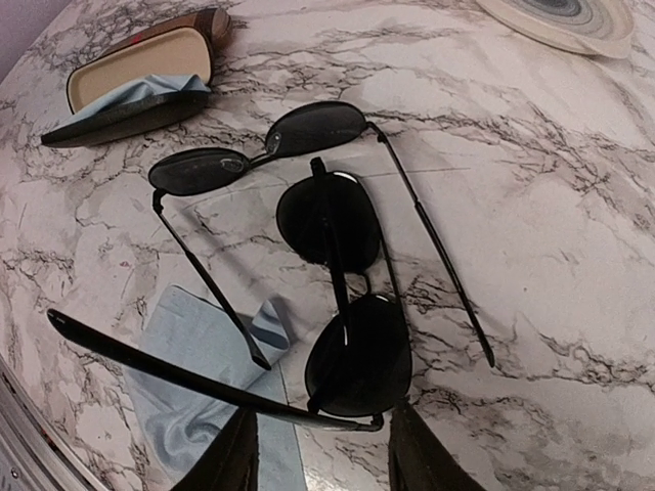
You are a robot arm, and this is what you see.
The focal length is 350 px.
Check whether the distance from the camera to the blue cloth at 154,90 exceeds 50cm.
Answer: no
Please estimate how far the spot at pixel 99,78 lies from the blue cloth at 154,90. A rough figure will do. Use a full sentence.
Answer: The distance separating the spot at pixel 99,78 and the blue cloth at 154,90 is roughly 11cm.
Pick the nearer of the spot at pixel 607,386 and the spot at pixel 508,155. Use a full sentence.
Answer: Between the spot at pixel 607,386 and the spot at pixel 508,155, the one that comes first in depth is the spot at pixel 607,386.
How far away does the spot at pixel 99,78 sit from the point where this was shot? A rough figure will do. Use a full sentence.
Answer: From where the picture was taken, the spot at pixel 99,78 is about 25cm away.
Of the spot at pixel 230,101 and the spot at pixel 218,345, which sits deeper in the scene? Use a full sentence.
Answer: Of the pair the spot at pixel 230,101 and the spot at pixel 218,345, the one farther out is the spot at pixel 230,101.
